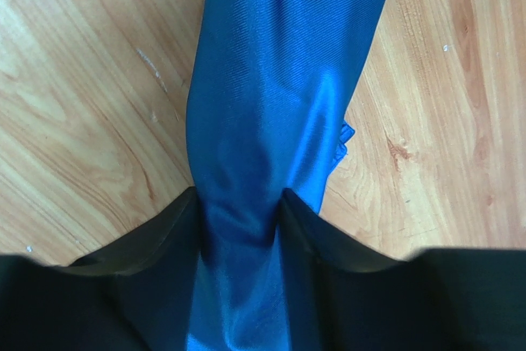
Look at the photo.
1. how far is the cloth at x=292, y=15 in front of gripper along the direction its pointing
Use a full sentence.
The forward offset of the cloth at x=292, y=15 from the gripper's fingertips along the approach axis is 1.3 in.
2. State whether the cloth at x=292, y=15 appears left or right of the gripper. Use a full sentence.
Relative to my fingers, the cloth at x=292, y=15 is on my right.
